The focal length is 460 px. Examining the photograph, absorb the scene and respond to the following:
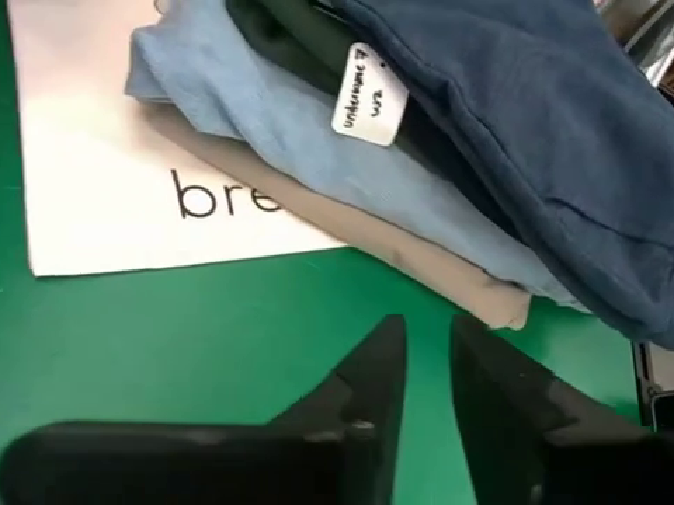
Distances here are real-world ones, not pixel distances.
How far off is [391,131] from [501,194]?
2.76 inches

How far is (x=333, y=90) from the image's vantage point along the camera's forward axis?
252 millimetres

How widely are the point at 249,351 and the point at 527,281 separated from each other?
183 millimetres

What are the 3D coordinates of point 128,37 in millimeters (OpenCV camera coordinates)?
(-129, -134, 293)

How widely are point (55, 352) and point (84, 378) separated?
17 millimetres

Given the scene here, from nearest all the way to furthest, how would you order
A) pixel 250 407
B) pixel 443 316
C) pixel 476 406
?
pixel 476 406 → pixel 250 407 → pixel 443 316

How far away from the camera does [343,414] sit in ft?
0.199

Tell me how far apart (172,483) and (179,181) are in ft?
0.796

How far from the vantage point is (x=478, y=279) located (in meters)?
0.289

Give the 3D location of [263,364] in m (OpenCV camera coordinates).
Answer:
(-0.037, 0.057, 0.234)

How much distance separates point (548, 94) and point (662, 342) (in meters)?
0.154

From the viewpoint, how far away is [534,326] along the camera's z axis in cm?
31.6

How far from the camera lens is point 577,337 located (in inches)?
12.90

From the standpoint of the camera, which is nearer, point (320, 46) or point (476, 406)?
point (476, 406)

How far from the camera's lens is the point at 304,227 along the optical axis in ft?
0.912

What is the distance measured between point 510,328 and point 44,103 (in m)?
0.310

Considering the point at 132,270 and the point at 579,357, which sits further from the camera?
the point at 579,357

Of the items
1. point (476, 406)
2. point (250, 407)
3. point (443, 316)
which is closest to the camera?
point (476, 406)

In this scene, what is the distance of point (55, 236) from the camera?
224 mm

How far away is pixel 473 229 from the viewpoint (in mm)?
275

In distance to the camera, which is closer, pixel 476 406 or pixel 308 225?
pixel 476 406

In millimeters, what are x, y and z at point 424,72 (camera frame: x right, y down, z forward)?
(43, -88, 218)

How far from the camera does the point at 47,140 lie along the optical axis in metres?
0.243
